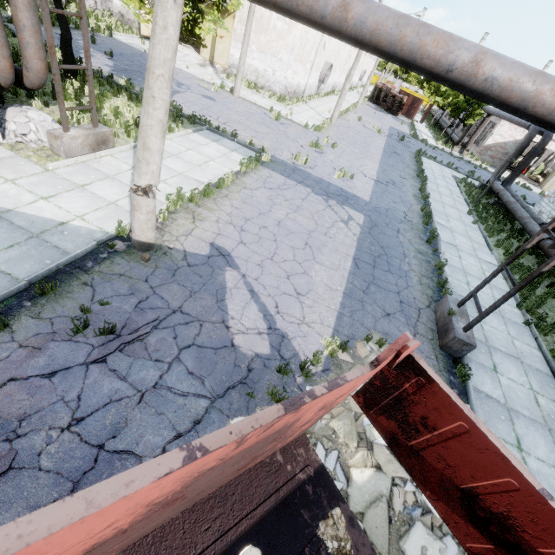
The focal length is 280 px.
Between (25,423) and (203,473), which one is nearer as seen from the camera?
(203,473)

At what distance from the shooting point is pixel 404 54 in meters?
4.46

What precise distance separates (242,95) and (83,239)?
19173 millimetres

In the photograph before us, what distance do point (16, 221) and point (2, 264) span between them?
1329mm

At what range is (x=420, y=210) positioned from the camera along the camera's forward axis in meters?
14.8

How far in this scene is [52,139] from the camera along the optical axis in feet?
25.8

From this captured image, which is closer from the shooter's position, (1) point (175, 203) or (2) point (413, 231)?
(1) point (175, 203)

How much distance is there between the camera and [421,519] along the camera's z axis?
3.52 m

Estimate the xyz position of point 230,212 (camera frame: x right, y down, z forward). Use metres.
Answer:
(-1.50, -2.04, 8.78)

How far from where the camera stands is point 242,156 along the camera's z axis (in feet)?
40.8

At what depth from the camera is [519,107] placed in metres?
4.36

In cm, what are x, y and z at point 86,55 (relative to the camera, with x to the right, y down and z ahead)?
(-518, -603, 752)

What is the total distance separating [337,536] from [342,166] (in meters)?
16.6

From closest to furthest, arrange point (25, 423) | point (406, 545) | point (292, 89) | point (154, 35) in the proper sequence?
point (406, 545) → point (25, 423) → point (154, 35) → point (292, 89)

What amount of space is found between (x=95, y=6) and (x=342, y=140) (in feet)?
89.9

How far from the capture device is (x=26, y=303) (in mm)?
4746

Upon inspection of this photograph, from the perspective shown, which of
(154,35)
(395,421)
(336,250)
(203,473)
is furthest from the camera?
(336,250)

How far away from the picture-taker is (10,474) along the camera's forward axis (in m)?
3.25

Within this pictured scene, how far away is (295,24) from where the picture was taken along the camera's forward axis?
2172 cm

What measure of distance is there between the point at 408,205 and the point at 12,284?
51.7 ft

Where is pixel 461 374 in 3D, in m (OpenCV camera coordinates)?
(4.43, 2.32, 6.67)

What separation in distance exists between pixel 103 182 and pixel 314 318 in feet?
22.9

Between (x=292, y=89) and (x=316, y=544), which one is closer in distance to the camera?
(x=316, y=544)
